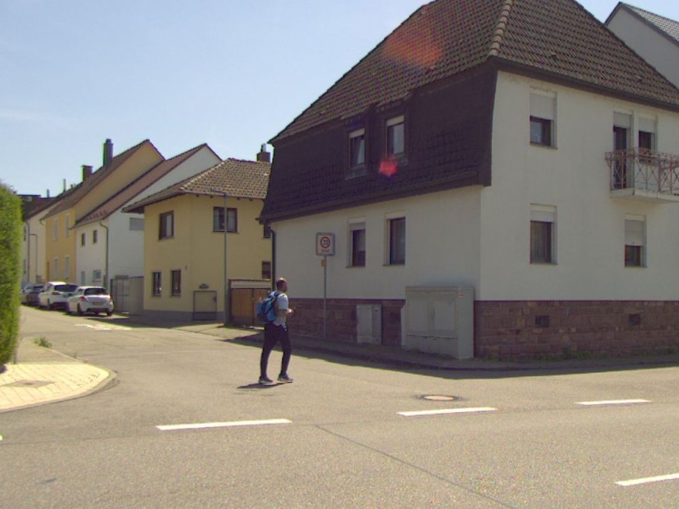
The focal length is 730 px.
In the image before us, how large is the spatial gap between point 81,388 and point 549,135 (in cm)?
1311

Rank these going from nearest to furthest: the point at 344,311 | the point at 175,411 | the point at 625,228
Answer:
the point at 175,411 → the point at 625,228 → the point at 344,311

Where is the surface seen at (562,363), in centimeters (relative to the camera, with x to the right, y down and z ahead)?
(523, 247, 1679)

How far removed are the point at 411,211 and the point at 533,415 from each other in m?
10.9

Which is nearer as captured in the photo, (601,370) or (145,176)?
(601,370)

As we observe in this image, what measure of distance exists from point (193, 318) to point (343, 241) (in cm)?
1197

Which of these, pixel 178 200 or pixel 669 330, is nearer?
pixel 669 330

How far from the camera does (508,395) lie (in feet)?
35.3

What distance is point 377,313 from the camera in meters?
20.4

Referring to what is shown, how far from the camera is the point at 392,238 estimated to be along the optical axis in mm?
20850

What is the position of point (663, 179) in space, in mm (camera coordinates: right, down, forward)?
(9461, -2104, 21070)

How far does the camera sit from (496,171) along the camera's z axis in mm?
17639

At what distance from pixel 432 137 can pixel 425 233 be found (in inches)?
92.0

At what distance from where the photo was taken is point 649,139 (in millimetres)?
21035

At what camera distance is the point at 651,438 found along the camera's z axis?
7399 millimetres

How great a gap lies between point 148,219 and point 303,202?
1619 cm

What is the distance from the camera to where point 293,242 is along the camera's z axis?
24548 millimetres

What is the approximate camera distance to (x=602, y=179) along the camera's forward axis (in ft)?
64.6

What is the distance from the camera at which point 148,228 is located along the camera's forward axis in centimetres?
3732

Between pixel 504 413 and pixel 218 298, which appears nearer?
pixel 504 413

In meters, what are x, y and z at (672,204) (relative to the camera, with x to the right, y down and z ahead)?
(9.87, -1.42, 21.36)

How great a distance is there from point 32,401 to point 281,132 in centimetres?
1757

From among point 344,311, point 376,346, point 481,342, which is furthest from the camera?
point 344,311
